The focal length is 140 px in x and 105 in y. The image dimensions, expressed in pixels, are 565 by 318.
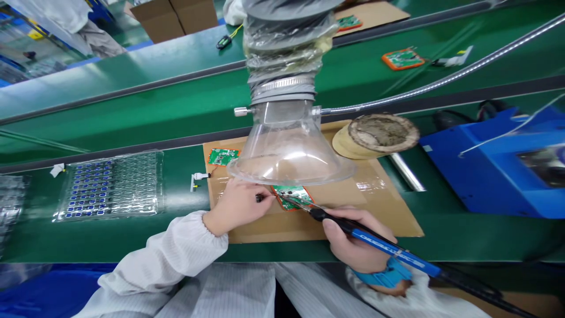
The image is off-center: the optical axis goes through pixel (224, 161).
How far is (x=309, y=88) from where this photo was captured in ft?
0.517

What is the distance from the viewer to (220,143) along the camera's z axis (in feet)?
1.206

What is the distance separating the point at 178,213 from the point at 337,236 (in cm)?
30.7

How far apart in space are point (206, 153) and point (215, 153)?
2.8 cm

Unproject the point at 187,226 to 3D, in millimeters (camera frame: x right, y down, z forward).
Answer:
(-62, 145, 237)

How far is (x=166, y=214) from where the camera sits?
34.9 cm

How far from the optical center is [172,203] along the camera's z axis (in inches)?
14.07

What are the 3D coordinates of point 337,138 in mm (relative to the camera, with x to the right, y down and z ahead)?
(239, -65, 294)

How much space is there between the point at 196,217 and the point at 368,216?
0.859 ft

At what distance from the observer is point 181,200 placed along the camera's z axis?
35.2 cm

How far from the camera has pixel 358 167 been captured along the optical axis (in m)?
0.291

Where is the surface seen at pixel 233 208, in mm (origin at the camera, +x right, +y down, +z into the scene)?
(16, 103, 235)

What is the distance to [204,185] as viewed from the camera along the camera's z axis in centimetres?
35.0

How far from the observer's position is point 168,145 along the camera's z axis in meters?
0.411

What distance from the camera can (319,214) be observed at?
221 millimetres
